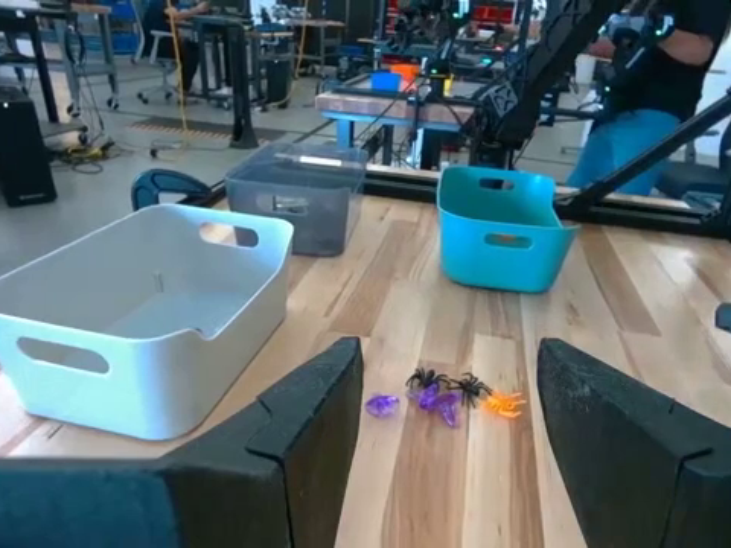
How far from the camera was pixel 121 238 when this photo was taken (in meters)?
0.42

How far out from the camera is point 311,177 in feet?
2.17

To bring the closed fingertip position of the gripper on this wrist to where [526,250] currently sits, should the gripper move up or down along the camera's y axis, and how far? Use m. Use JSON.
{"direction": "up", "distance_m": 0.043}

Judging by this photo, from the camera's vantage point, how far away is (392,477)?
0.960 ft

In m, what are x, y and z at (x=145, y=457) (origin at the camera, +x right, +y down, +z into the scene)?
(-0.132, 0.111, 0.308)

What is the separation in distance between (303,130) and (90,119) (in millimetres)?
1805

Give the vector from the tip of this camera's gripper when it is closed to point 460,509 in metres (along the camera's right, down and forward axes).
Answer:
(0.034, 0.113, 0.165)

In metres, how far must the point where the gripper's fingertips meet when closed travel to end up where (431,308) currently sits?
0.37

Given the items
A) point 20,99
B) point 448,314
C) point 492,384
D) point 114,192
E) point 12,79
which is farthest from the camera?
point 12,79

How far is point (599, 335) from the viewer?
1.429 feet

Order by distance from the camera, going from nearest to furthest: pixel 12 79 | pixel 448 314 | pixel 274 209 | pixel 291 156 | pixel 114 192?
pixel 448 314 → pixel 274 209 → pixel 291 156 → pixel 114 192 → pixel 12 79

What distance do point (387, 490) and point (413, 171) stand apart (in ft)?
2.04

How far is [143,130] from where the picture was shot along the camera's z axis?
183.67 inches

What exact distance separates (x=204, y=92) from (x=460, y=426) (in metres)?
5.22

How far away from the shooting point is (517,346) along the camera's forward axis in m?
0.42

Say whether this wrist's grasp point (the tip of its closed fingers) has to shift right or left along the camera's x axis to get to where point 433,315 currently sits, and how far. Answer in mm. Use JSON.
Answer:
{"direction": "right", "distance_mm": 44}

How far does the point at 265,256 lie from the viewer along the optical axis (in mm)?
445

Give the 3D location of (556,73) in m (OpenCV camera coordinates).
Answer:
(0.238, -0.249, 0.593)

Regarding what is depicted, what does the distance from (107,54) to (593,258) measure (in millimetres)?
5552

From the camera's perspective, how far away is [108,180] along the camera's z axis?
3573 millimetres

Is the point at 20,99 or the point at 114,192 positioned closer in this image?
the point at 20,99

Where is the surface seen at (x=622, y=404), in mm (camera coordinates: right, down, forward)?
(39, 20, 71)

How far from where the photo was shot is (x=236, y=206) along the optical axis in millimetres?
541

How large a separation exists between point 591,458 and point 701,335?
461 millimetres

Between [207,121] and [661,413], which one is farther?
[207,121]

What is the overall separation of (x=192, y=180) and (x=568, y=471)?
2.121 ft

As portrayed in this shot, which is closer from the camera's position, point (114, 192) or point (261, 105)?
point (114, 192)
